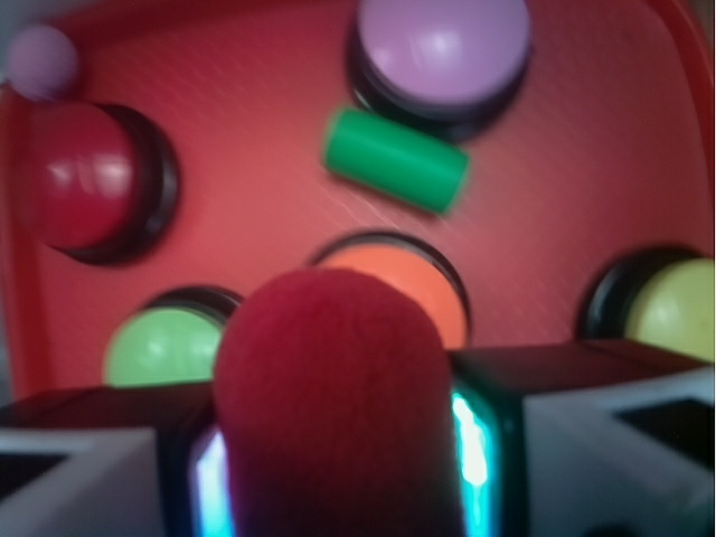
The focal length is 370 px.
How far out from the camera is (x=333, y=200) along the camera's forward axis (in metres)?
0.18

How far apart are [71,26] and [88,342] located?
179 mm

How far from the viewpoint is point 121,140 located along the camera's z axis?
0.533 ft

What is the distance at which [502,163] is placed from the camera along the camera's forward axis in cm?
17.6

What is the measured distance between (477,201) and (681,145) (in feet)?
0.36

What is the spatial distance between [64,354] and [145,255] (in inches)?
3.08

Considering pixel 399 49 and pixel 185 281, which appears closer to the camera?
pixel 399 49

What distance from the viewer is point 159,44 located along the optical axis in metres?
0.19

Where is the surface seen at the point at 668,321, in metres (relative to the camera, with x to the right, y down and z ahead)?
(0.133, 0.019, 0.138)

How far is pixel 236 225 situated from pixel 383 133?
8.6cm

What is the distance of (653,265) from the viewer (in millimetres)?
151

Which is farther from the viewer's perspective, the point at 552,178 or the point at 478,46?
the point at 552,178

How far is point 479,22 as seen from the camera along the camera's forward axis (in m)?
0.14

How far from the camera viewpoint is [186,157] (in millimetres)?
190

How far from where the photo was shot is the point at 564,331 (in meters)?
0.18

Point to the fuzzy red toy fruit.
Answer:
(337, 403)

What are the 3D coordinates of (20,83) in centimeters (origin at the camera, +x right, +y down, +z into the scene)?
(-16.5, -9.8, 17.0)
